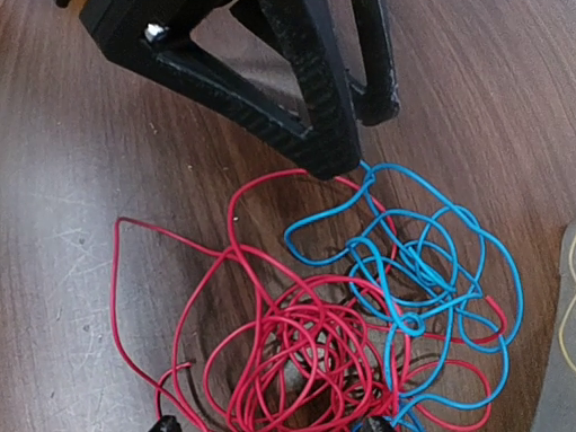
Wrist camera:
Are the camera and pixel column 290, row 327 separated by more than 200mm?
A) Yes B) No
B
quick q: pixel column 71, row 183 farther from cam than pixel column 453, row 86?
A) Yes B) No
B
Estimate the distance between the camera and pixel column 145, row 299.
A) 332mm B) 166mm
B
Which is nearer to the camera, would you say: pixel column 237, row 98 or pixel column 265, row 255?
A) pixel column 237, row 98 B) pixel column 265, row 255
A
In this picture, how far from the camera is pixel column 176, row 153?
A) 124mm B) 281mm C) 187mm
C
